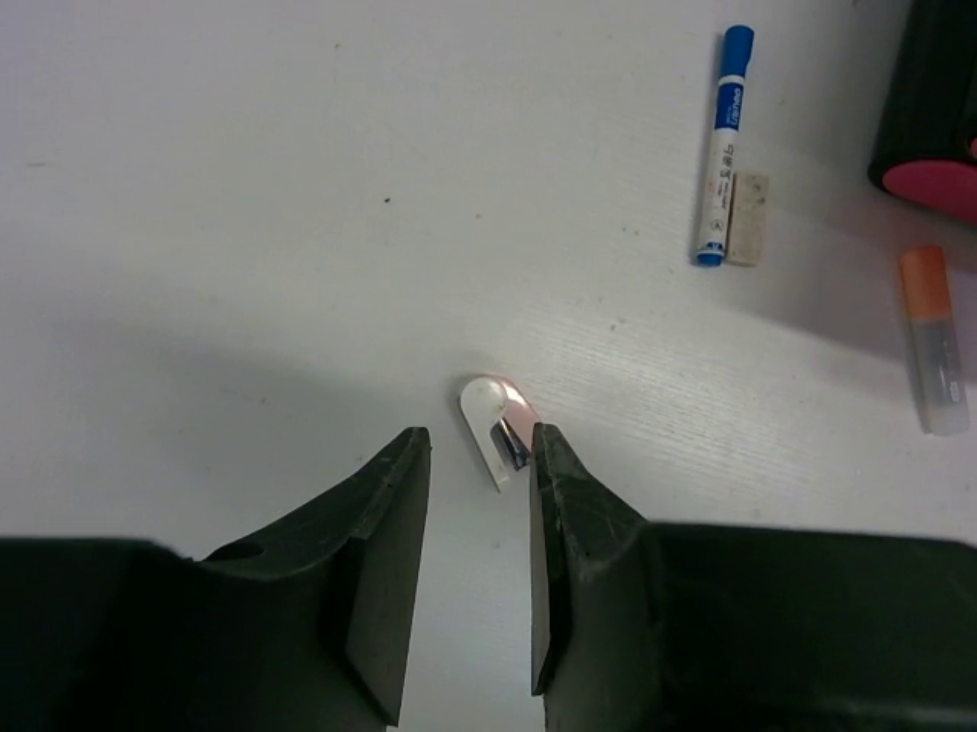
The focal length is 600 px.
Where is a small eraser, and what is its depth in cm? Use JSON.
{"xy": [748, 218], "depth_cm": 34.9}
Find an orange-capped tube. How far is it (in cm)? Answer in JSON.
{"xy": [933, 336], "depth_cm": 36.0}
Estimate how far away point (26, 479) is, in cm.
31.6
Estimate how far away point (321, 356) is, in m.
0.332
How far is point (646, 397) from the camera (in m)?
0.353
